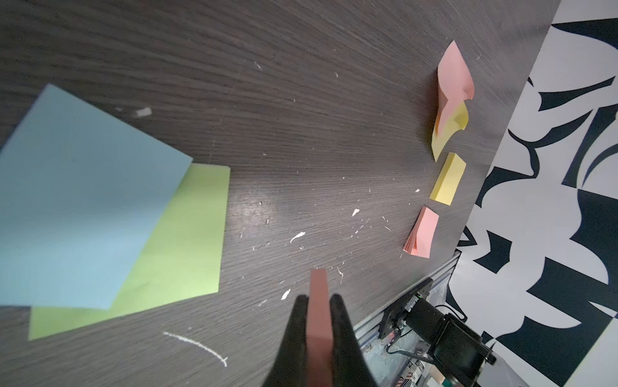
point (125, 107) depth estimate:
3.7 inches
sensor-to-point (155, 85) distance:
3.8 inches
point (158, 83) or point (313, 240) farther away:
Point (313, 240)
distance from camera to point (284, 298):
8.1 inches
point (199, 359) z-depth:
6.5 inches
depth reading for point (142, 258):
4.3 inches
